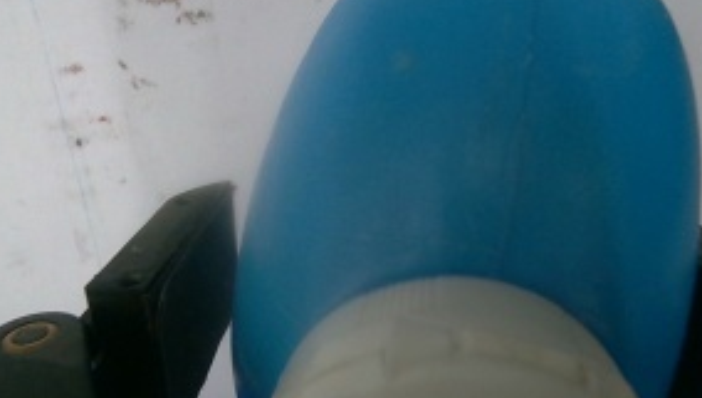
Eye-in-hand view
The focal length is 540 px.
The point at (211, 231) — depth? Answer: 9.3 cm.
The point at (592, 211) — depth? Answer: 7.3 cm.
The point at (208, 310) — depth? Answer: 9.2 cm.
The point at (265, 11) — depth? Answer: 22.3 cm.
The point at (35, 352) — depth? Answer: 6.7 cm.
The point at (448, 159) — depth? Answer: 7.2 cm.
